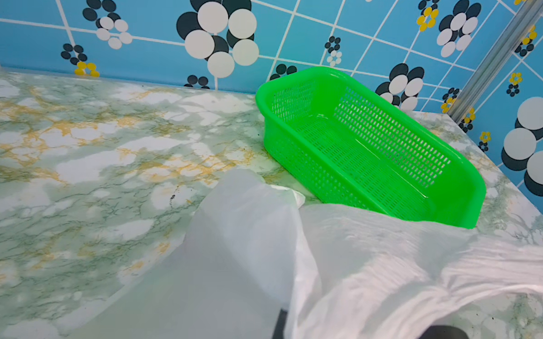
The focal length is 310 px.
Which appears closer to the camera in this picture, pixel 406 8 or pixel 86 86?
pixel 86 86

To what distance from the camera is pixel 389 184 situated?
574 millimetres

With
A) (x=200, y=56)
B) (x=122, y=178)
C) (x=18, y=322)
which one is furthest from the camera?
(x=200, y=56)

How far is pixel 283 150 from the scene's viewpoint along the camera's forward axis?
0.491 meters

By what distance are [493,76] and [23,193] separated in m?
1.028

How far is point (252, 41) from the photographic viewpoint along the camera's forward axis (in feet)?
2.002

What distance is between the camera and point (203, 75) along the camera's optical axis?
636 mm

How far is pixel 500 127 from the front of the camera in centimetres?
78.6

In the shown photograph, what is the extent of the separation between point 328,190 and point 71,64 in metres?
0.496

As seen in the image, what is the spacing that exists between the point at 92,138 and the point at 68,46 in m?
0.194

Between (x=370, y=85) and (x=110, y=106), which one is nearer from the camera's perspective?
(x=110, y=106)

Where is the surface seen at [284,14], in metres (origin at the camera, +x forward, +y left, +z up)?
(0.587, -0.027, 0.289)

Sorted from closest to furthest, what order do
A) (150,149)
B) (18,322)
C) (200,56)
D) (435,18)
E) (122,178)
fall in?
(18,322)
(122,178)
(150,149)
(200,56)
(435,18)

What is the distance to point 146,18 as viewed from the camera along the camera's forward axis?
53.8cm

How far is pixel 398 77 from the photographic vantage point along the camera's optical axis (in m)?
0.765

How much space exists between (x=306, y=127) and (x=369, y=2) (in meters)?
0.279

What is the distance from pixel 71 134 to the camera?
0.460 m

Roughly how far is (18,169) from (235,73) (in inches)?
15.40

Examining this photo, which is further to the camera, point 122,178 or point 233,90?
point 233,90

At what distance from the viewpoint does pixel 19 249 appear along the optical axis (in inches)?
13.65

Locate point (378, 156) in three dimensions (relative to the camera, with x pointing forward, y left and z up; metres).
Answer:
(0.619, -0.224, 0.028)

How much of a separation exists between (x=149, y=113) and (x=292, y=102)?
0.839 ft

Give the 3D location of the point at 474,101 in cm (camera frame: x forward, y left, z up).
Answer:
(84.2, -59.7, 18.8)
